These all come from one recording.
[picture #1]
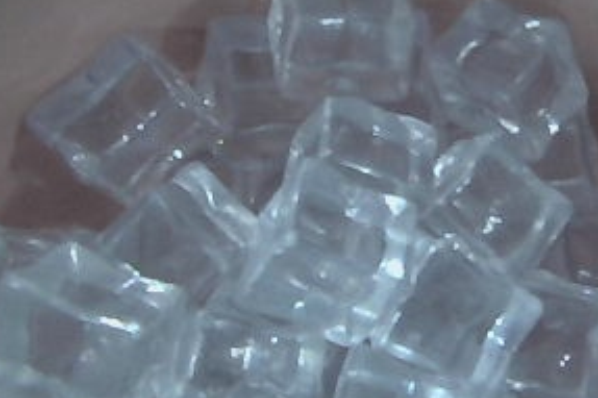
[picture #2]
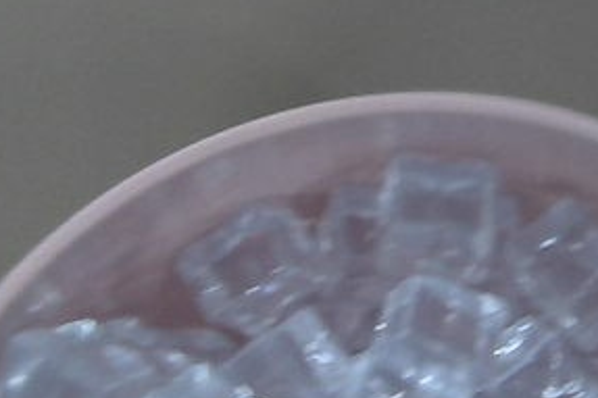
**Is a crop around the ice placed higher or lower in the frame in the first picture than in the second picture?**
higher

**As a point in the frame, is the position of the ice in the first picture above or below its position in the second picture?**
above

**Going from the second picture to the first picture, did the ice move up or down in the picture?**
up

